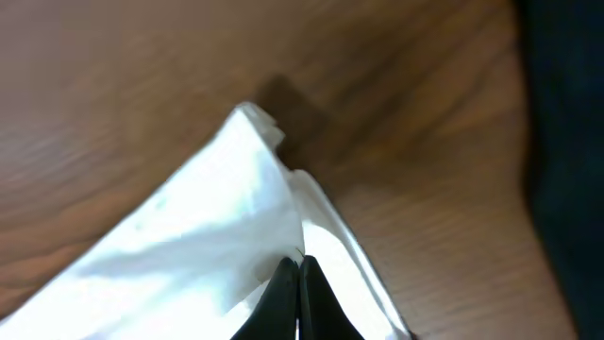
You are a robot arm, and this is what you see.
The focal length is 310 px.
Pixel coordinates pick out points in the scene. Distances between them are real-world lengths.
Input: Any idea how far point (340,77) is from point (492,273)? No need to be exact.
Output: 13 cm
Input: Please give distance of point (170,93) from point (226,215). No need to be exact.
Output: 9 cm
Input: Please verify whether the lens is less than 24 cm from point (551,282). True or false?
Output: true
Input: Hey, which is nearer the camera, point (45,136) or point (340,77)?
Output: point (340,77)
